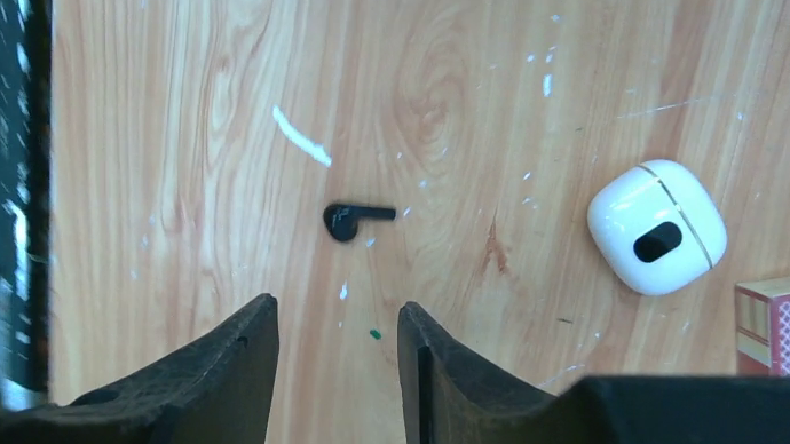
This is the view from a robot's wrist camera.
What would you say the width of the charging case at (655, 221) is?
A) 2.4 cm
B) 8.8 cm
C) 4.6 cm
C) 4.6 cm

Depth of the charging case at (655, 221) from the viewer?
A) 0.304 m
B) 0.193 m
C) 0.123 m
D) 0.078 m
B) 0.193 m

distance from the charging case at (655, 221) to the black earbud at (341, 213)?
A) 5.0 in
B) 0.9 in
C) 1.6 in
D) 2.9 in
A) 5.0 in

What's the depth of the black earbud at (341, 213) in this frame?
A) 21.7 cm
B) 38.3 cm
A) 21.7 cm

